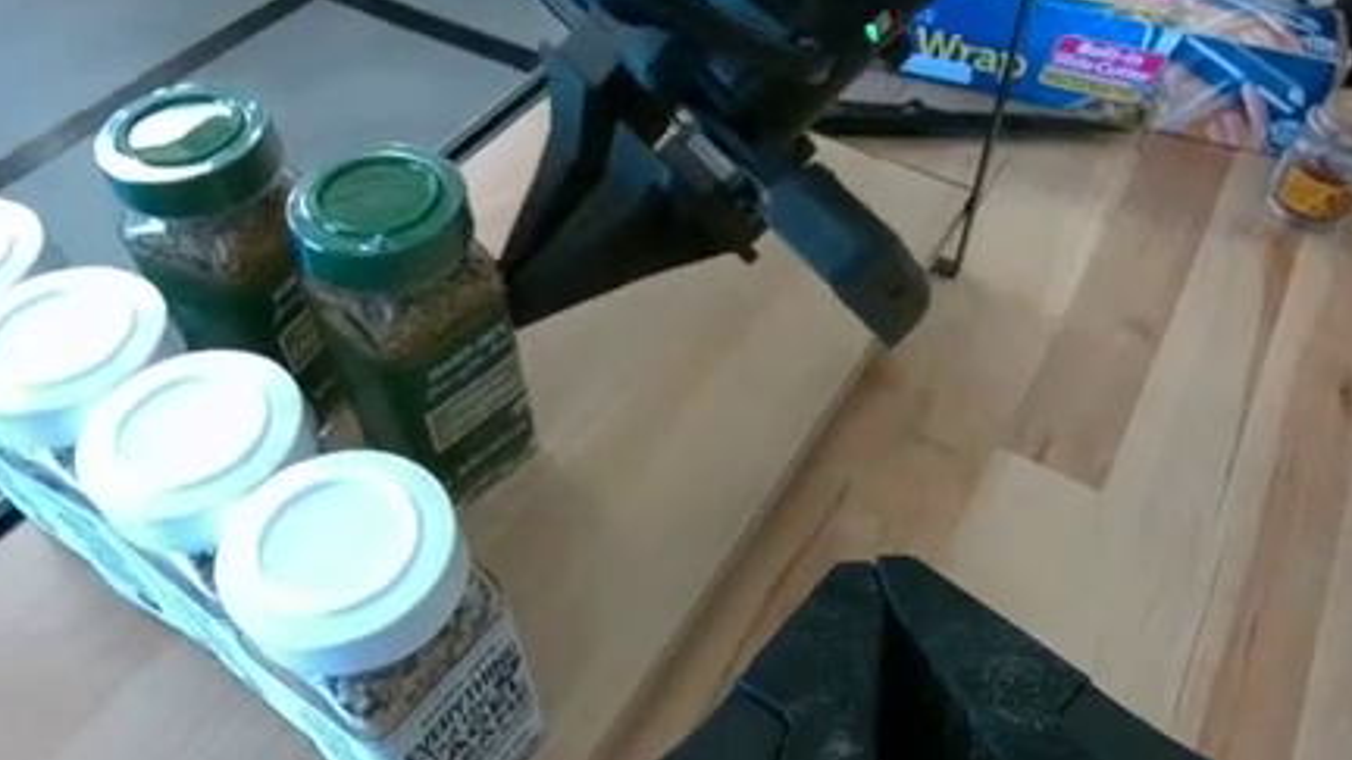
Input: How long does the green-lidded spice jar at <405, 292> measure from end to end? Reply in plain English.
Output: 10.8cm.
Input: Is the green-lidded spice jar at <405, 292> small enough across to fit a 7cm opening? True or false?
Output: true
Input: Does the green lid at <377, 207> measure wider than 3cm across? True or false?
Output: true
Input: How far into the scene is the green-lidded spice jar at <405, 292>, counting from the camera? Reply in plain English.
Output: Roughly 25.6cm.
